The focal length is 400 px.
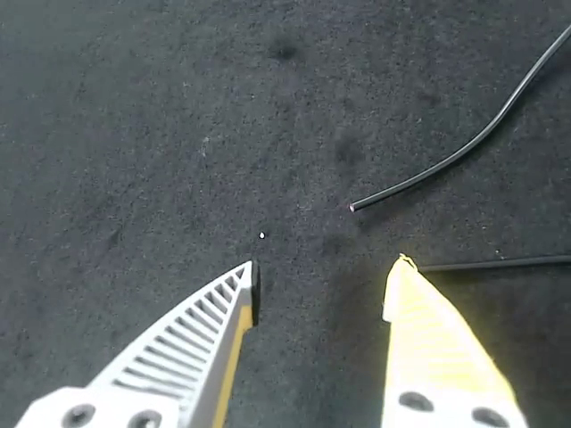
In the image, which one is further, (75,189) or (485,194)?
(75,189)

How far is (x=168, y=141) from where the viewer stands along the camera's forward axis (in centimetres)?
19.9

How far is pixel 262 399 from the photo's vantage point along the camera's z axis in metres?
0.151

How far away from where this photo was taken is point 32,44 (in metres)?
0.248

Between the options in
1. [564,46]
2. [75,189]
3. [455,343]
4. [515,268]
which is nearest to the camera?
[455,343]

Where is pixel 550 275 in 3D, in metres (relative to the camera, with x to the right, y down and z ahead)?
(0.095, 0.023, 0.140)

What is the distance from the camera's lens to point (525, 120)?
0.159 meters

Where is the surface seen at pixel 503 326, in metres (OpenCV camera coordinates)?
(0.078, 0.040, 0.139)

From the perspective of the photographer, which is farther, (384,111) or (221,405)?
(384,111)

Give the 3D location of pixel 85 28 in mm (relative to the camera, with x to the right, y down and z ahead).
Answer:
(-112, -107, 240)

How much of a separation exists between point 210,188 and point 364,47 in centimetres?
9.6

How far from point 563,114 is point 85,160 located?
215mm

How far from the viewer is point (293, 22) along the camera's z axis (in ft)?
0.666

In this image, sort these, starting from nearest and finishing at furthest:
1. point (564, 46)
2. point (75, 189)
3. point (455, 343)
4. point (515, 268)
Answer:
point (455, 343), point (515, 268), point (564, 46), point (75, 189)

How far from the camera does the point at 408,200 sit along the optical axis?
161mm

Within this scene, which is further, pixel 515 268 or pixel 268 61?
pixel 268 61

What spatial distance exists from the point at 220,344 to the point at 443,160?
114mm

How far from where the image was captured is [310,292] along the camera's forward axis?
159 mm

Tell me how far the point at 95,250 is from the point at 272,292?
8.8 cm

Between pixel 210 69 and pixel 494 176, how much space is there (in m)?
0.140

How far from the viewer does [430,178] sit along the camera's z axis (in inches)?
6.34

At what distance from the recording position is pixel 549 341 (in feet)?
0.440

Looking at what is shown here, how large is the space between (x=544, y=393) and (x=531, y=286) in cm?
3.4
